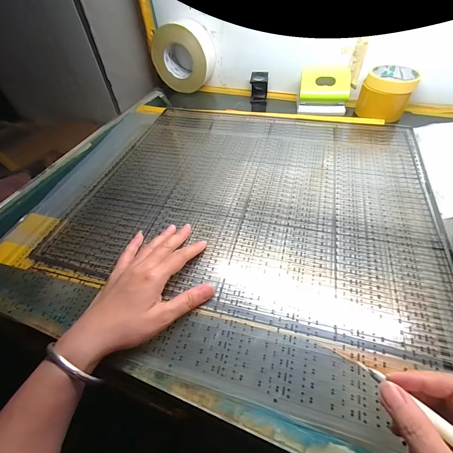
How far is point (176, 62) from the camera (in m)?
0.581
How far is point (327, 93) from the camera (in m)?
0.502
